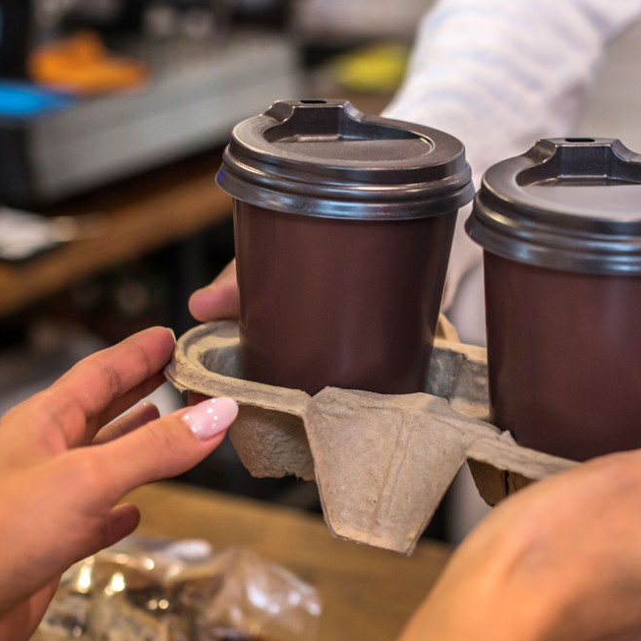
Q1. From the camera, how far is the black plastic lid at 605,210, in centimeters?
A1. 64.4 centimeters

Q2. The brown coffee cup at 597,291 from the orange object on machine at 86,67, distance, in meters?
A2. 1.013 meters

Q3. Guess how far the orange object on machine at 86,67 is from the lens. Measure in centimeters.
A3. 158.4 centimeters

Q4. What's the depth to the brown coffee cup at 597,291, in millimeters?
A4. 650 millimeters

